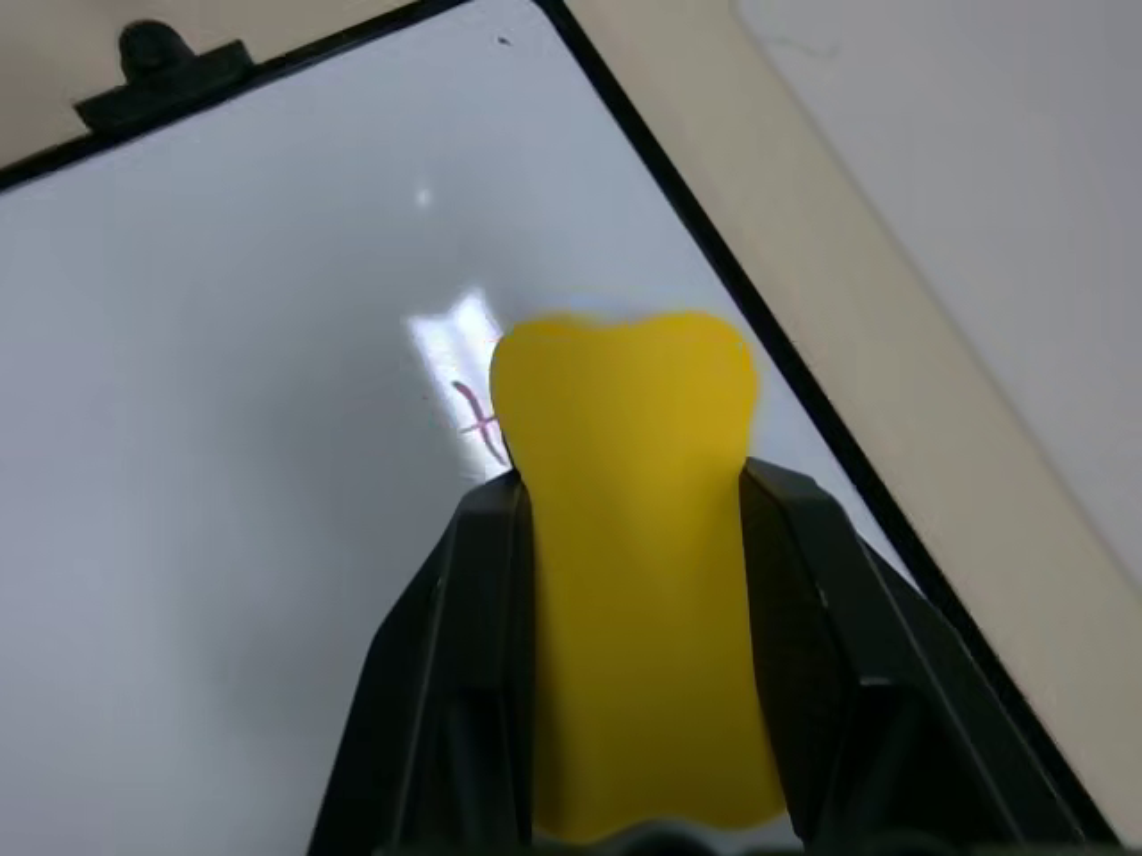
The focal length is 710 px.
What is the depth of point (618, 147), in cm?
12.3
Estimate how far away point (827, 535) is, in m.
0.073
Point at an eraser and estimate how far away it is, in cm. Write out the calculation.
Location: (636, 573)
Opposite edges: (619, 323), (664, 815)
Apparent size = sqrt((664 - 619)^2 + (815 - 323)^2) = 494 px
Physical size ≈ 6.1 cm
Depth = focal length * physical size / apparent size = 710 * 6.1 / 494 = 8.8 cm
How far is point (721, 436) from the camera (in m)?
0.094
